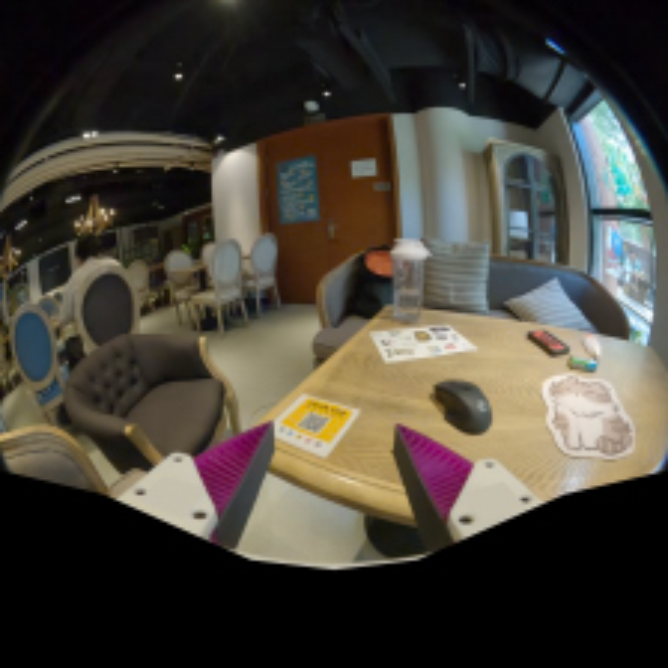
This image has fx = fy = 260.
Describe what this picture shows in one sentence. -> A gripper with purple-lined fingers faces a wooden table holding a computer mouse, a clear bottle and printed cards, in a café-like room with chairs, a sofa and a wooden door.
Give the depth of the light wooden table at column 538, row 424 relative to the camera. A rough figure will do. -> ~1 ft
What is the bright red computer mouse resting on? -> The mouse is black; it's on a wooden table.
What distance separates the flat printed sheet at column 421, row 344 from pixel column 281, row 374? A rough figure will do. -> ~5 ft
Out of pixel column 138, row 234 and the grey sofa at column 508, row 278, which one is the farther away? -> pixel column 138, row 234
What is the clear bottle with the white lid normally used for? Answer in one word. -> Drinking
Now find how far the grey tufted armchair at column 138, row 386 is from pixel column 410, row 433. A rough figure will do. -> ~4 ft
